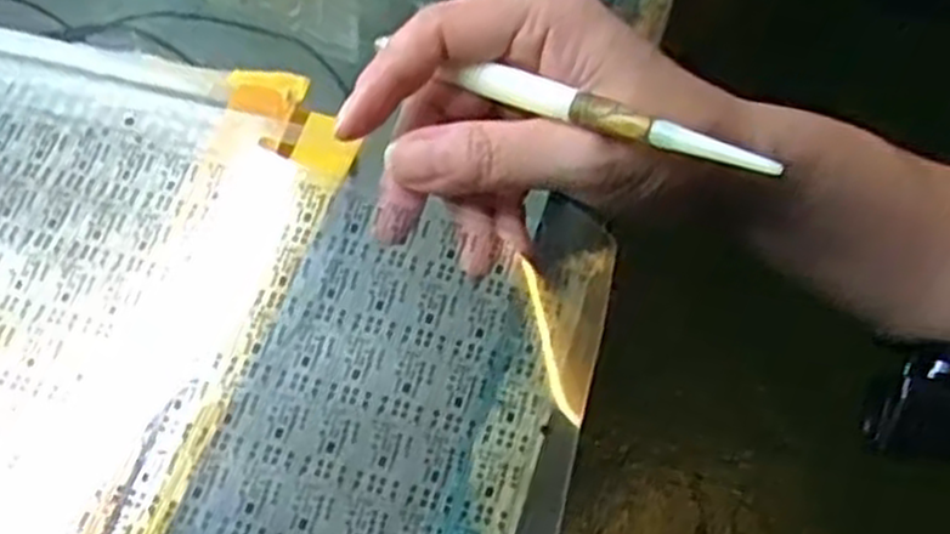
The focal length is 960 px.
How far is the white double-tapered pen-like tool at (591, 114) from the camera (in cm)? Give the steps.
Edge pixels: (452, 67), (779, 178)
Physical size across the view ≈ 10.1 cm
Size in the image = √((779 − 452)² + (178 − 67)²) = 345 px
Depth = focal length × physical size ÷ size in the image = 960 × 10.1 ÷ 345 = 28.1 cm
